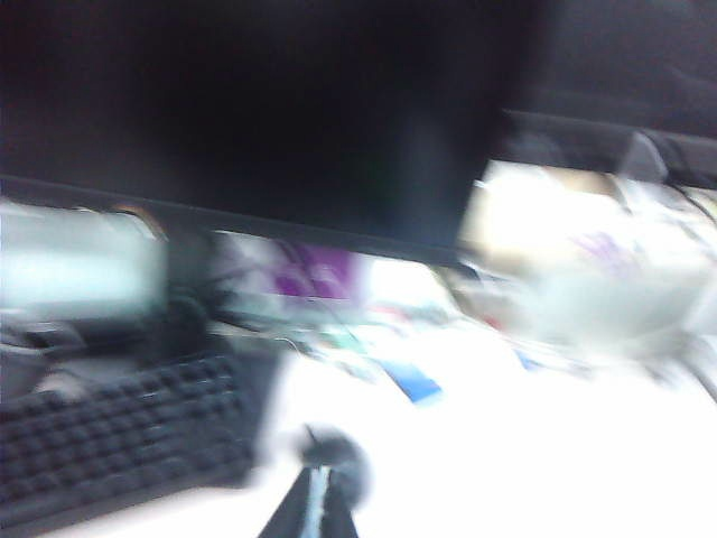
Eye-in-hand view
Give me the range from the camera to the spot at pixel (x=433, y=453). (Unit: cm) Reply in plain English.
58.6cm or so.
The keyboard seen at (x=113, y=438) and the spot at pixel (x=398, y=288): which of them is farther from the lens? Reply in plain English.
The spot at pixel (x=398, y=288) is further.
Give me the depth of the spot at pixel (x=202, y=193). (Unit: cm) Reply in plain English.
Approximately 42.1cm.
Find a mouse. Give the pixel, then the depth in cm.
(x=337, y=462), 52.0cm
dark monitor visible? Reply YES or NO.
YES.
